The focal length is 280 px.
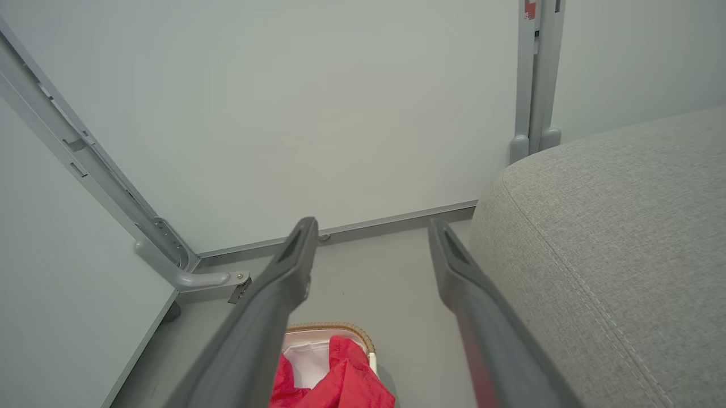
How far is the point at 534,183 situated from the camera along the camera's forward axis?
0.326 meters

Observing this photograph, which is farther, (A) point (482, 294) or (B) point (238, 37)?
(B) point (238, 37)

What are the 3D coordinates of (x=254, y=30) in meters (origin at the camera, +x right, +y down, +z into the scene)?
(-0.199, -0.318, 0.500)

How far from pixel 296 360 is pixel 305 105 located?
1.622ft

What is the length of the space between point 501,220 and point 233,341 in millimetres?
340

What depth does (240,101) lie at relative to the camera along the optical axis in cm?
57.8

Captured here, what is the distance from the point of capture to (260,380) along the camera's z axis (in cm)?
6.3

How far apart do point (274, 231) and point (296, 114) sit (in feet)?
1.157

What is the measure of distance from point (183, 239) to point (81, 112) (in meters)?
0.397

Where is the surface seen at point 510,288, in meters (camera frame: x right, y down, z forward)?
(0.162, 0.092, 0.300)

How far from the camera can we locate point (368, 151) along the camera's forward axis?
2.103ft

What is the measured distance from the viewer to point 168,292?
2.342 ft

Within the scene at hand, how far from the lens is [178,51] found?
520 mm

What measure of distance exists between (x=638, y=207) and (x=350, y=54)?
487 millimetres

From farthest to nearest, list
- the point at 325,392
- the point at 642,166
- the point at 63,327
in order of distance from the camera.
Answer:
the point at 63,327 > the point at 325,392 > the point at 642,166

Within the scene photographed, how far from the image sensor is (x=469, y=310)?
0.073 m

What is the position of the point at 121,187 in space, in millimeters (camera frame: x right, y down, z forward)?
(-605, -41, 675)

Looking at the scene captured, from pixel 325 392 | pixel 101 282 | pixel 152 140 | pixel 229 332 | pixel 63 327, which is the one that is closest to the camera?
pixel 229 332

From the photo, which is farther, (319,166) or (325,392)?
(319,166)

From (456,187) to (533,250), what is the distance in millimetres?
427

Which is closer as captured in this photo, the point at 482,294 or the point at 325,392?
the point at 482,294

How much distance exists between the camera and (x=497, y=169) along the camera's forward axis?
66.0 cm

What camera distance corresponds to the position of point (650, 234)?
0.217 metres
